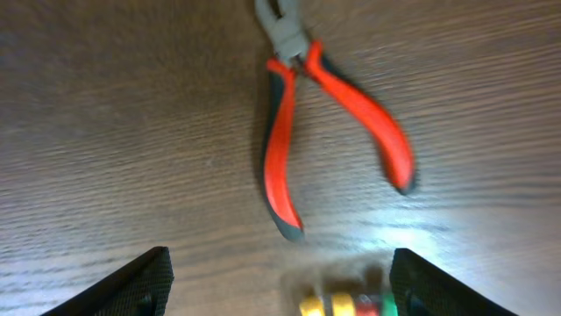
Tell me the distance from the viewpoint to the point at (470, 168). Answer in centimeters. 14.4 centimeters
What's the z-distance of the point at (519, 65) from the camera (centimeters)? 13.3 centimeters
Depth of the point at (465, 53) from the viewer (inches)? 5.1 inches
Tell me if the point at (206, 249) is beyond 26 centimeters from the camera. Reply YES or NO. NO
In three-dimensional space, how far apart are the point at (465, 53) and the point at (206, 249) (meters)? 0.159 meters
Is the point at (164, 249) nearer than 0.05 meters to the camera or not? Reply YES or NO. NO
